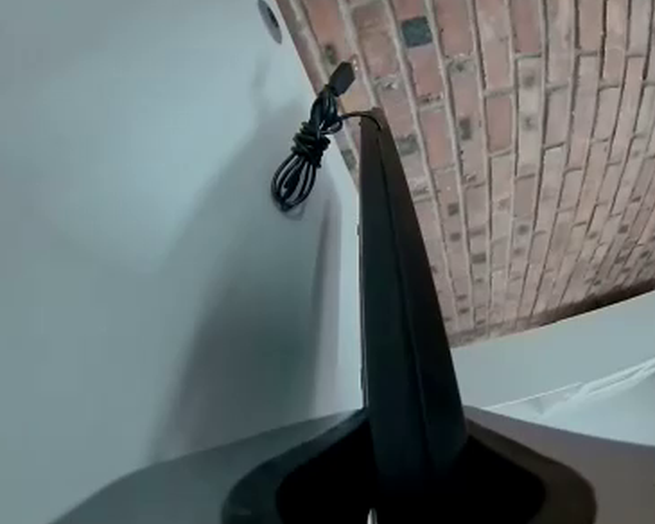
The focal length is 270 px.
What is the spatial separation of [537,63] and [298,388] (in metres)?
0.564

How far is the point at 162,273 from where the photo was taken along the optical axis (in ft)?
0.419

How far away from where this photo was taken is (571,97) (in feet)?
1.050

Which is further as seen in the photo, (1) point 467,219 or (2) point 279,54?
(1) point 467,219

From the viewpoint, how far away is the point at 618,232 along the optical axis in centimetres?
50.6

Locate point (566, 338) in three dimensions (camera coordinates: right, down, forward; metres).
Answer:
(0.840, 0.276, 0.708)

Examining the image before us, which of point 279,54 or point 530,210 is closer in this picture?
point 279,54

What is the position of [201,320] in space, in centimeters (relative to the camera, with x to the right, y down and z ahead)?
(-6.7, 3.0, 14.3)

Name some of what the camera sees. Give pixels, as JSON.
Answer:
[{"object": "keyboard", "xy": [397, 305]}]

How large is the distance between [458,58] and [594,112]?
0.302m

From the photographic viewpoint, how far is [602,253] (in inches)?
22.61

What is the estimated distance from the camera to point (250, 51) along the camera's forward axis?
23.0 centimetres

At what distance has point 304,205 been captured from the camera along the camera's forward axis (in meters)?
0.293

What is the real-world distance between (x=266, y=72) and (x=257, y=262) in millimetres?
202

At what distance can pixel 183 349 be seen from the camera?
12.7 cm

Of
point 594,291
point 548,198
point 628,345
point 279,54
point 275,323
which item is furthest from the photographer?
point 594,291

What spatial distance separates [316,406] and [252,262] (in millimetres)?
133

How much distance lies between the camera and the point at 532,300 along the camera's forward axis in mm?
771
